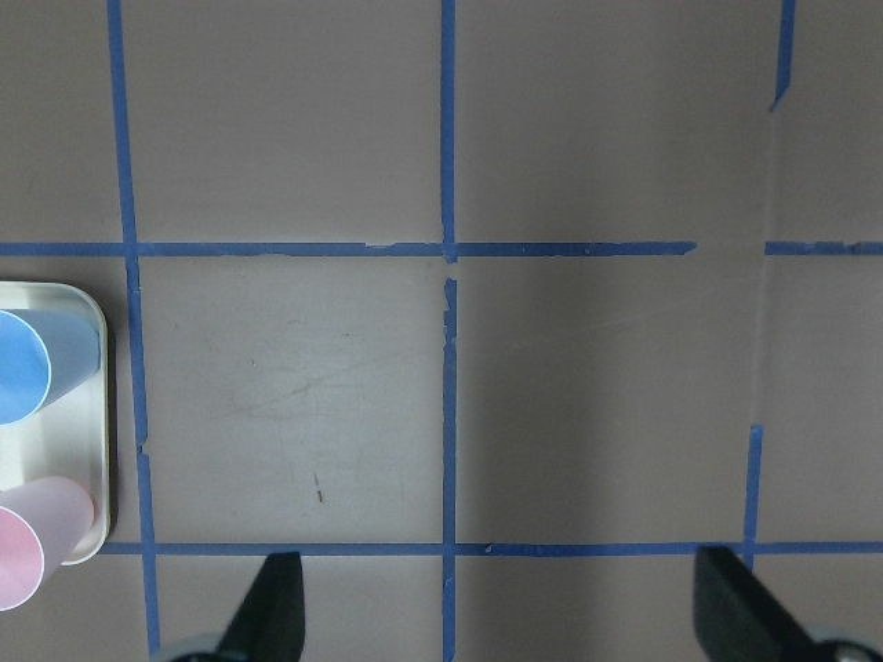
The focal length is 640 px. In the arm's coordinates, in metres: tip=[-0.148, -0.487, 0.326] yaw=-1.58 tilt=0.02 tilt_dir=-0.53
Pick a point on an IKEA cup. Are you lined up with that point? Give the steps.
IKEA cup: at (50, 352)
Going straight down, the gripper lands at: (460, 367)
Gap right in the image ≈ -0.263 m
Gap up in the image ≈ 0.028 m
Image right, in the arm's axes = (cos(yaw), sin(yaw)) = (cos(-1.58), sin(-1.58)) = (-0.009, -1.000)
Image up, in the arm's axes = (-sin(yaw), cos(yaw)) = (1.000, -0.009)
Move = gap right × image right + gap up × image up = -0.263 × (-0.009, -1.000) + 0.028 × (1.000, -0.009) = (0.030, 0.263) m
New position = tip + move = (-0.148, -0.487) + (0.030, 0.263) = (-0.118, -0.224) m
Length of the move = √(0.030² + 0.263²) = 0.265 m
Lined up (within 0.02 m)? 0.265 ≥ 0.02, so no
